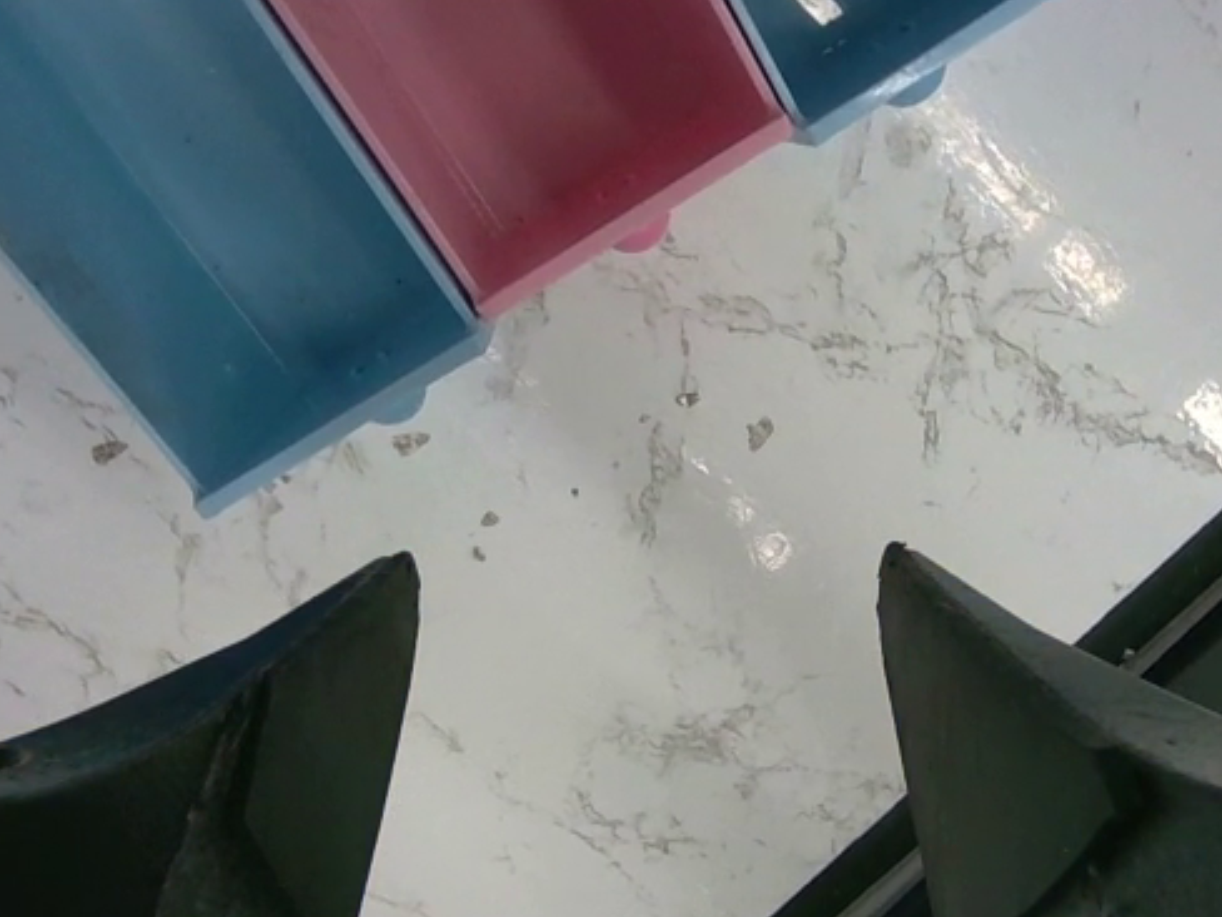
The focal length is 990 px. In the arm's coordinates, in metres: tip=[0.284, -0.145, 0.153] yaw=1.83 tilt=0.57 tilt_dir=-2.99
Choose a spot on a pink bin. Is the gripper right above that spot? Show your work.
Pink bin: at (504, 6)
Going straight down, the gripper lands at: (615, 357)
Gap right in the image ≈ -0.028 m
Gap up in the image ≈ 0.094 m
Image right, in the arm's axes = (cos(yaw), sin(yaw)) = (cos(1.83), sin(1.83)) = (-0.256, 0.967)
Image up, in the arm's axes = (-sin(yaw), cos(yaw)) = (-0.967, -0.256)
Move = gap right · image right + gap up · image up = -0.028 · (-0.256, 0.967) + 0.094 · (-0.967, -0.256) = (-0.084, -0.051) m
New position = tip + move = (0.284, -0.145) + (-0.084, -0.051) = (0.200, -0.196) m
Length of the move = √((-0.084)² + (-0.051)²) = 0.098 m
Lined up (within 0.02 m)? 0.098 ≥ 0.02, so no
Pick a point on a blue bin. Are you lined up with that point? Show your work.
Blue bin: at (48, 28)
Going straight down, the gripper lands at: (615, 357)
Gap right in the image ≈ -0.140 m
Gap up in the image ≈ 0.089 m
Image right, in the arm's axes = (cos(yaw), sin(yaw)) = (cos(1.83), sin(1.83)) = (-0.256, 0.967)
Image up, in the arm's axes = (-sin(yaw), cos(yaw)) = (-0.967, -0.256)
Move = gap right · image right + gap up · image up = -0.140 · (-0.256, 0.967) + 0.089 · (-0.967, -0.256) = (-0.050, -0.158) m
New position = tip + move = (0.284, -0.145) + (-0.050, -0.158) = (0.234, -0.303) m
Length of the move = √((-0.050)² + (-0.158)²) = 0.166 m
Lined up (within 0.02 m)? 0.166 ≥ 0.02, so no
